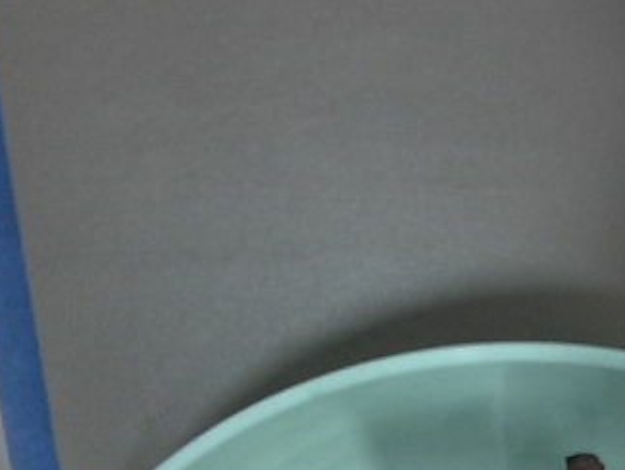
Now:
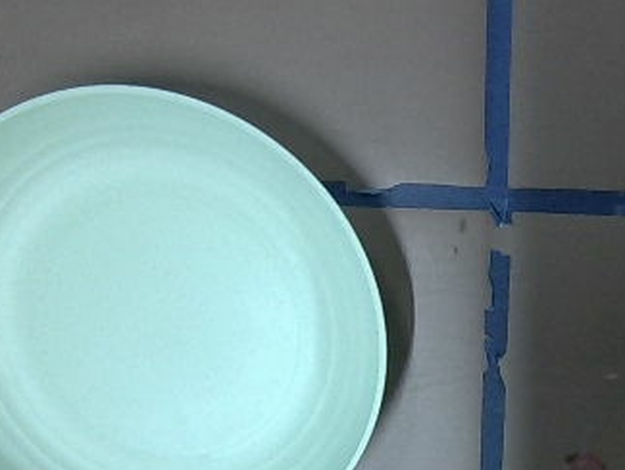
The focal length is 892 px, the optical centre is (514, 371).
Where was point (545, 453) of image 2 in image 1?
out of view
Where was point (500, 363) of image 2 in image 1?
out of view
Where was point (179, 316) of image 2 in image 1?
out of view
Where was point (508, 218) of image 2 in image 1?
out of view
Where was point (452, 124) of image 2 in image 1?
out of view
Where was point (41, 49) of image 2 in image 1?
[283, 237]
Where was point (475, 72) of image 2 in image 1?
out of view
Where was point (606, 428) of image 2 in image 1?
out of view
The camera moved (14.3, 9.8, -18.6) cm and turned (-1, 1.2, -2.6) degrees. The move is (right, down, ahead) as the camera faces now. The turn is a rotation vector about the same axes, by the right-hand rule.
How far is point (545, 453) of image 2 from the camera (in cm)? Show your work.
Match in image 1: out of view, so can't triangulate
Estimated depth ~ 39.7 cm
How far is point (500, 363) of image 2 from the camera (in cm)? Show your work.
Match in image 1: out of view, so can't triangulate
Estimated depth ~ 38.7 cm
